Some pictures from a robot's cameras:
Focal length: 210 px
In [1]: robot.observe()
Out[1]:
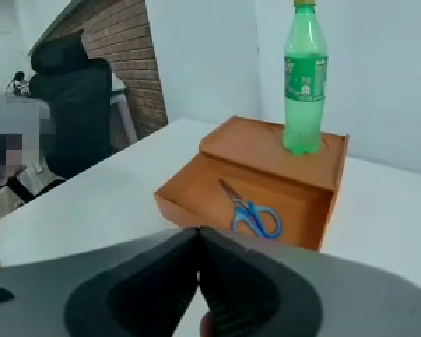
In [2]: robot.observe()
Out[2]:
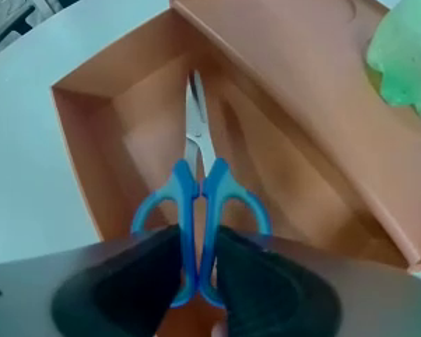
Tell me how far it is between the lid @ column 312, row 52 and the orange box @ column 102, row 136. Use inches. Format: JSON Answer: {"estimate_in": 7.0}
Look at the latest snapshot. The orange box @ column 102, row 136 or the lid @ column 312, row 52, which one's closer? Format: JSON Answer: {"estimate": "lid"}
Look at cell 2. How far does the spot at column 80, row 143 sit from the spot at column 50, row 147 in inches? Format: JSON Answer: {"estimate_in": 3.0}
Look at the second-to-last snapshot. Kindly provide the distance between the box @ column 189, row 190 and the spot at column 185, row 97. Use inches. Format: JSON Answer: {"estimate_in": 14.9}
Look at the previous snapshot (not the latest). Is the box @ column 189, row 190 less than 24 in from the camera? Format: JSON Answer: {"estimate": true}
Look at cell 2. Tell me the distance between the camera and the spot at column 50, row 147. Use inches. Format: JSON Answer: {"estimate_in": 7.0}
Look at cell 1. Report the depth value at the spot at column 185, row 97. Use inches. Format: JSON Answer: {"estimate_in": 25.4}
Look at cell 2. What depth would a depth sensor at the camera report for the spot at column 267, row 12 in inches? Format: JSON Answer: {"estimate_in": 4.8}
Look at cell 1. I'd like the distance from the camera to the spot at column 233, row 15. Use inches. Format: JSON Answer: {"estimate_in": 15.4}
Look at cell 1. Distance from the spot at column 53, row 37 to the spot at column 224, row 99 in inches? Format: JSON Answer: {"estimate_in": 101.1}
